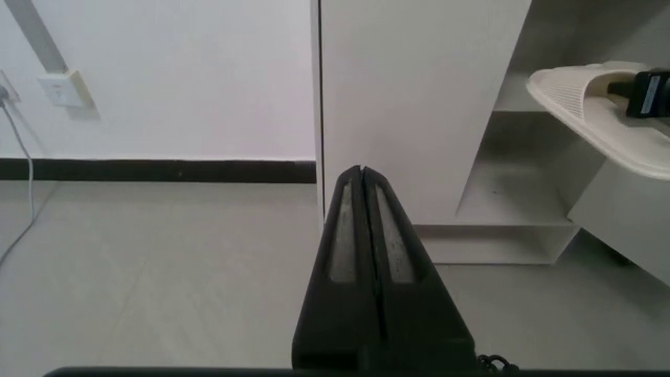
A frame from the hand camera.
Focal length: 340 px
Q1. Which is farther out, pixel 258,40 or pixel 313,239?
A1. pixel 313,239

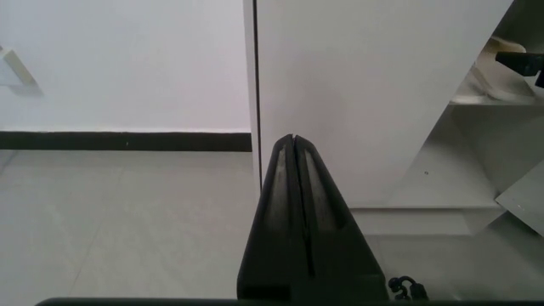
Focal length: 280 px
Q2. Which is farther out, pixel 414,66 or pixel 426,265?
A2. pixel 426,265

